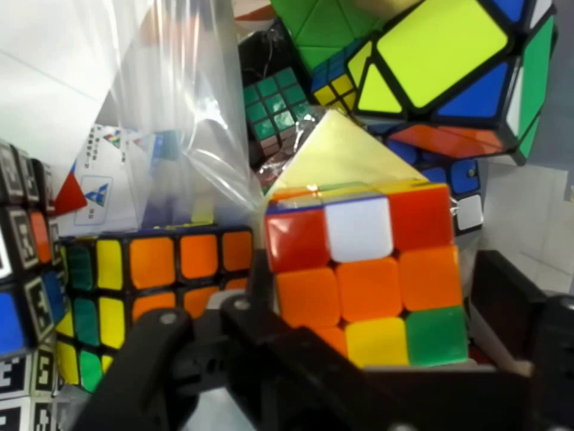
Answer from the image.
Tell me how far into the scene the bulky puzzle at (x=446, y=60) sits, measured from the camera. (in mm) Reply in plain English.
In this image, the depth of the bulky puzzle at (x=446, y=60) is roughly 152 millimetres.

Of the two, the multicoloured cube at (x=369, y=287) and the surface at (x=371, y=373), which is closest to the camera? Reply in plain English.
In the depth comparison of the multicoloured cube at (x=369, y=287) and the surface at (x=371, y=373), the closer one is the surface at (x=371, y=373).

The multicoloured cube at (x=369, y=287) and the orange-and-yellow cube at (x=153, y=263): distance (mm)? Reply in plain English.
Going straight from the multicoloured cube at (x=369, y=287) to the orange-and-yellow cube at (x=153, y=263) covers 66 millimetres.

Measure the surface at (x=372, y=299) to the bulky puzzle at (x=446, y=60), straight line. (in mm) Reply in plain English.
The Euclidean distance from the surface at (x=372, y=299) to the bulky puzzle at (x=446, y=60) measures 88 millimetres.

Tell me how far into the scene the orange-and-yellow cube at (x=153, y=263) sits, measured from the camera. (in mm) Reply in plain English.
The depth of the orange-and-yellow cube at (x=153, y=263) is 135 millimetres.

